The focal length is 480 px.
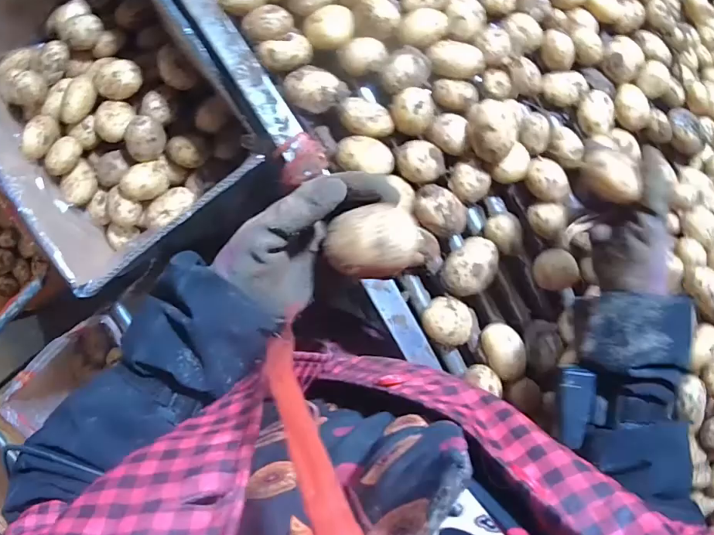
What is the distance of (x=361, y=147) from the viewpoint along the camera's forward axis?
445 mm

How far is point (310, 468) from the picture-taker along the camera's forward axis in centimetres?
12.5

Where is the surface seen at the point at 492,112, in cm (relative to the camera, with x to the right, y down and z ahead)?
(12.5, -14.8, 41.9)

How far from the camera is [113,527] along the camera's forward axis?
145 millimetres

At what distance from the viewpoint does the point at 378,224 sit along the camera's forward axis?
312mm

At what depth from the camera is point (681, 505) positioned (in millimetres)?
304

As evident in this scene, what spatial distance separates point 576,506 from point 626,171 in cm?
25.8

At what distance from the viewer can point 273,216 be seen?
11.93 inches

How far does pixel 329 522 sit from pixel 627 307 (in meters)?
0.321

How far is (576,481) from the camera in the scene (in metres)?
0.180

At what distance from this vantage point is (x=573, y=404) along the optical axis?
355 mm

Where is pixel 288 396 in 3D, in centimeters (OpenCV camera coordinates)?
(-2.3, 4.4, 15.8)

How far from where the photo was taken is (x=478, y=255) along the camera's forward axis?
1.504 ft

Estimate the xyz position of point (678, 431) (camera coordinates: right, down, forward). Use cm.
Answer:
(27.2, 12.5, 31.5)
